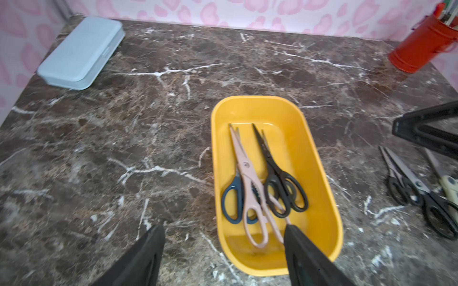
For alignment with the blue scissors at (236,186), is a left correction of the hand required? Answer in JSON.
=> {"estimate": false}
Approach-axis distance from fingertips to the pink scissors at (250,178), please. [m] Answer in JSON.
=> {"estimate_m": 0.151}
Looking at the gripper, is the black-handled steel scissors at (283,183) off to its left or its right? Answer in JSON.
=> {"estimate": "right"}
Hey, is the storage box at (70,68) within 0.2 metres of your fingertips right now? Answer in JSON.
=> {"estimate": false}
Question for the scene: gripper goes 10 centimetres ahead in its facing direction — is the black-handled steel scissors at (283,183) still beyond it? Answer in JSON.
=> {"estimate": true}
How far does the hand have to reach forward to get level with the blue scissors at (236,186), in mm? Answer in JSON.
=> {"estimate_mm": 144}
